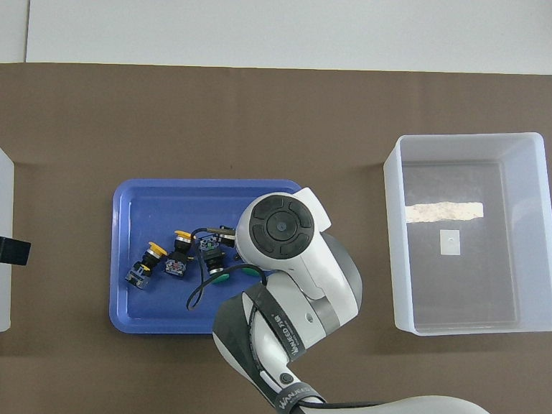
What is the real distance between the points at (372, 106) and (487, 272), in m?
0.369
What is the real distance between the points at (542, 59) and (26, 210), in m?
1.007
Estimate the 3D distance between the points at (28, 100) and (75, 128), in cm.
10.9
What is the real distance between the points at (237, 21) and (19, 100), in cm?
44.2
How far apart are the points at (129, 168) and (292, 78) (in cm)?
34.9
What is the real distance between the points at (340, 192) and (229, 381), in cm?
39.2
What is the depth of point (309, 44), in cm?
94.1
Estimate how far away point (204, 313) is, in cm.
86.4
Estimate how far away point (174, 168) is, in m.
0.899
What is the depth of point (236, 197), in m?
0.893
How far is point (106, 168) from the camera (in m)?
0.898
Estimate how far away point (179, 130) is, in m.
0.916
